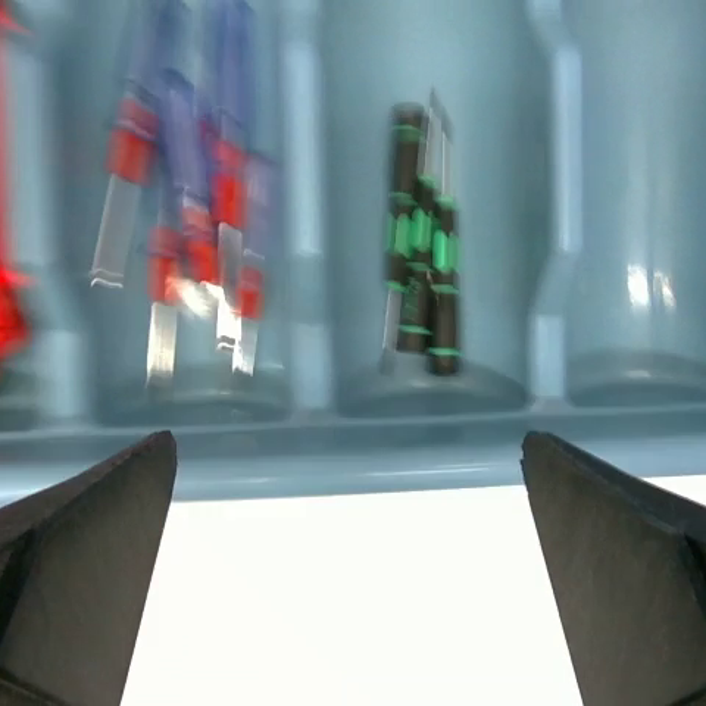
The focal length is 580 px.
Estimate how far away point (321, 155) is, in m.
0.304
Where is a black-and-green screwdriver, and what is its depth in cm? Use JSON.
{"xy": [408, 113], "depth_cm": 33.0}
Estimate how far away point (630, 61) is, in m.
0.331
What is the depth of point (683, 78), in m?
0.328
